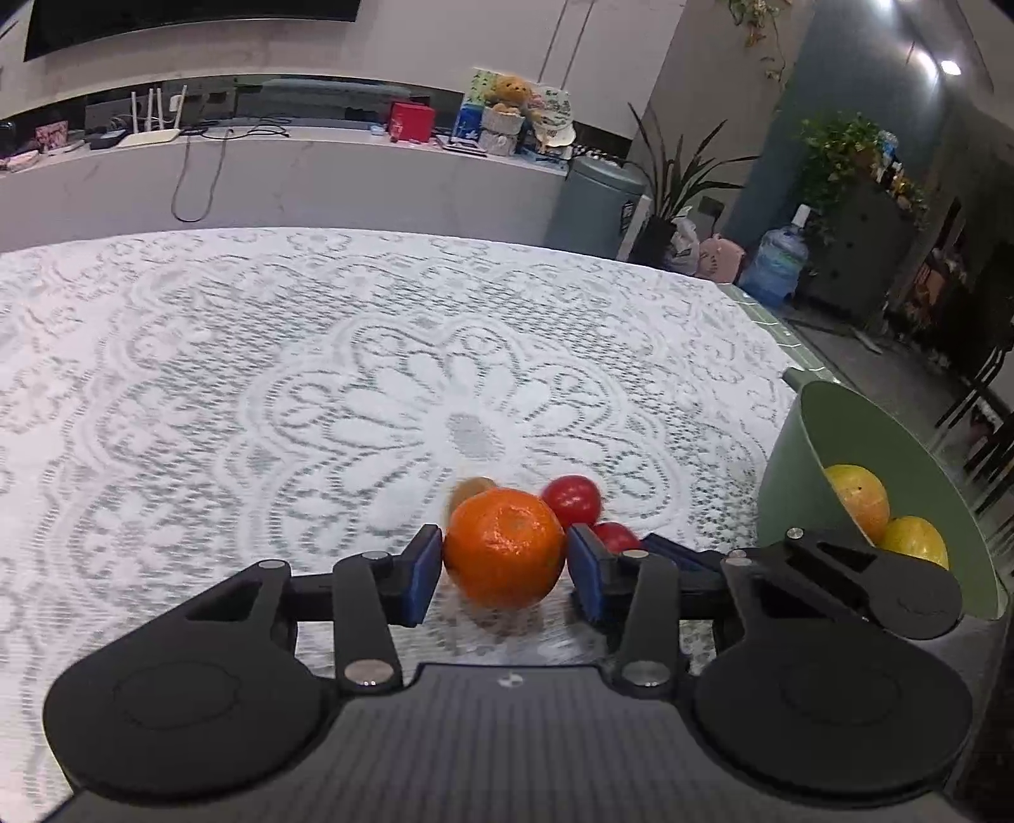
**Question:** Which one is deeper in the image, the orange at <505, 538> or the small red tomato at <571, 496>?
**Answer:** The small red tomato

